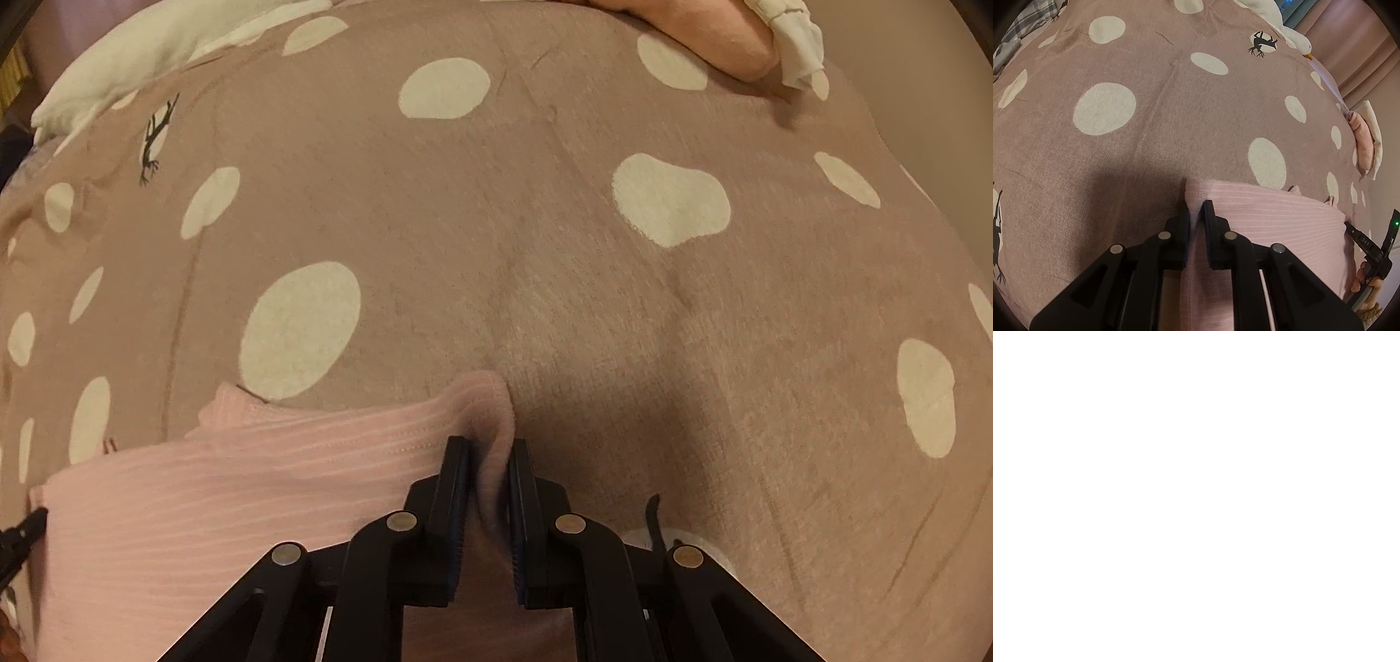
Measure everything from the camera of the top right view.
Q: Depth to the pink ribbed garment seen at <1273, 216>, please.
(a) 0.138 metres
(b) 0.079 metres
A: a
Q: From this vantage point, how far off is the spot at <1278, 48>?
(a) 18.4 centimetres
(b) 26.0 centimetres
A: b
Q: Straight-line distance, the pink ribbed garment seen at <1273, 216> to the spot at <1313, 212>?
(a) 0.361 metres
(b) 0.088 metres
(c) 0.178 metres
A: b
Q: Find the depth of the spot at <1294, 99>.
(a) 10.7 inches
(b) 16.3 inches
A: a
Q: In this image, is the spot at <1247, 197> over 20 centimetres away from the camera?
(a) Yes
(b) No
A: b
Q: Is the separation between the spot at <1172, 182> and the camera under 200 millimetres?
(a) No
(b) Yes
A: b
